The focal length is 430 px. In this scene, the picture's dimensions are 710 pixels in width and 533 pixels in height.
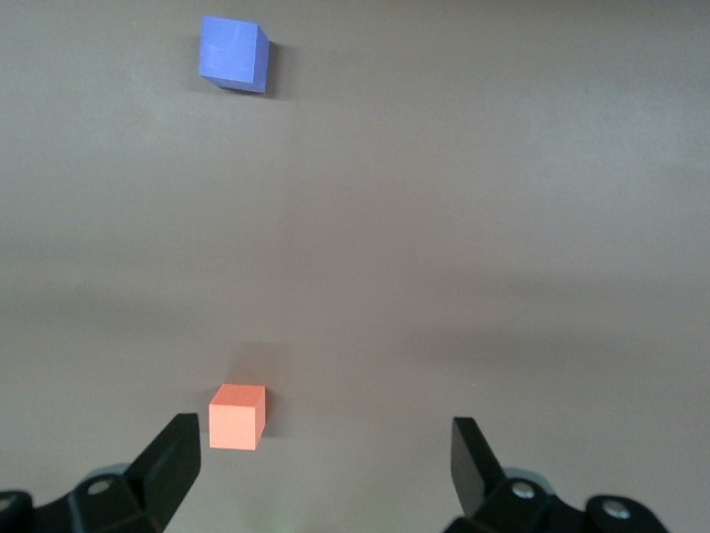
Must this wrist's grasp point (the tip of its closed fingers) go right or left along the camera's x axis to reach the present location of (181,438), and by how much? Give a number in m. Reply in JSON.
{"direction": "left", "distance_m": 0.045}

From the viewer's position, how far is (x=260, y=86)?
49.3 cm

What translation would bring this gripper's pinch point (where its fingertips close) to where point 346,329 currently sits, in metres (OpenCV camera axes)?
(-0.004, 0.024, 0.425)

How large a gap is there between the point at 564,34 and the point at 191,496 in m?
0.814

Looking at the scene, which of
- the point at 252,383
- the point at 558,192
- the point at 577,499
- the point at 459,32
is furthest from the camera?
the point at 577,499

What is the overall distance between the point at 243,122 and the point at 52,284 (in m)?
0.341

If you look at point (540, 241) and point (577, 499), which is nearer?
point (540, 241)

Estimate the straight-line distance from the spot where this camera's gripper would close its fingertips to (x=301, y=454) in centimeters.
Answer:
52.0

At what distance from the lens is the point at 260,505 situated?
65.1 cm

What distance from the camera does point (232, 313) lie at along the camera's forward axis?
584 mm

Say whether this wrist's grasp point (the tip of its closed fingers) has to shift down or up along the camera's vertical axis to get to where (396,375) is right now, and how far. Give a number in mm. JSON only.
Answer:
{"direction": "down", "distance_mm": 92}

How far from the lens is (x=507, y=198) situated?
1.805 ft

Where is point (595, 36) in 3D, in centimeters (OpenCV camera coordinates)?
(28.4, -27.8, 50.9)

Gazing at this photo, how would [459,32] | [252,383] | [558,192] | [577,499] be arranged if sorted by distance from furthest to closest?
[577,499], [252,383], [558,192], [459,32]

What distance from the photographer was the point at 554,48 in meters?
0.511

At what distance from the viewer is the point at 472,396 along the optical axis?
61.1cm

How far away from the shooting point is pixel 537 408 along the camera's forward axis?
0.615m

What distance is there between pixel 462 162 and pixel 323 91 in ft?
0.633

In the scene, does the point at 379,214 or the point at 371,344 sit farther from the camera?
the point at 371,344

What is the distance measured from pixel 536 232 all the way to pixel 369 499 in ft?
1.511

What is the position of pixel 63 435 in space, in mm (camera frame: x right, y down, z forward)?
(-432, 246, 624)

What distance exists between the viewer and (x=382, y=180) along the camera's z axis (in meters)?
0.546

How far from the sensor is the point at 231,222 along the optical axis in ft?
1.826

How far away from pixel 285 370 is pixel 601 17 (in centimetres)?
59.7

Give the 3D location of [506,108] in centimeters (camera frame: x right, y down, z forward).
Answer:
(18.3, -19.7, 52.6)

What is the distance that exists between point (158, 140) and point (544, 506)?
0.567 meters
